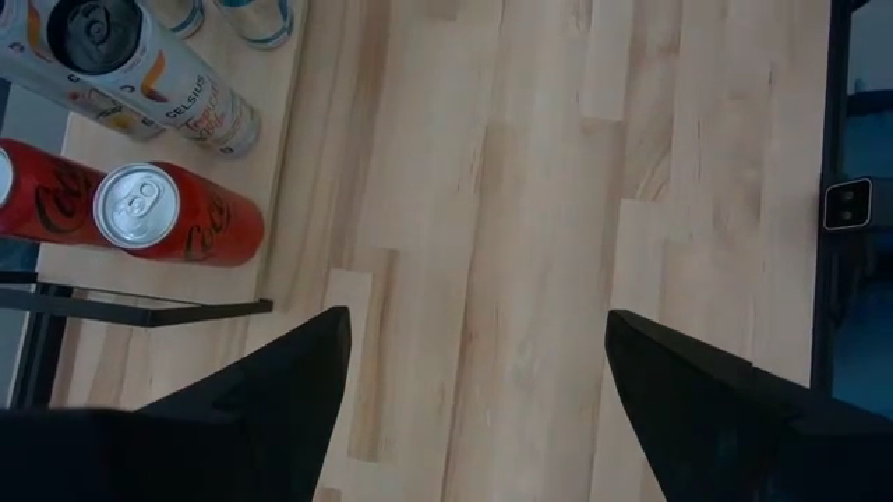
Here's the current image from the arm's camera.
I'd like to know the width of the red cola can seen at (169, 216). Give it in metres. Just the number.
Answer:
0.058
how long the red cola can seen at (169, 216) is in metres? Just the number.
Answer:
0.123
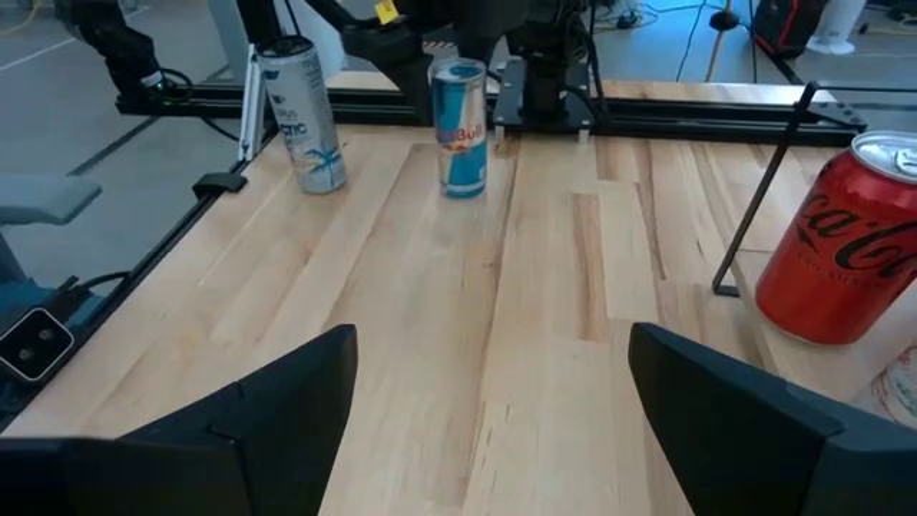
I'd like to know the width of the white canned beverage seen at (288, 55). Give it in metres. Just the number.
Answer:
0.055
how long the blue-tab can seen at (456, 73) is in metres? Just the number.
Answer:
0.139
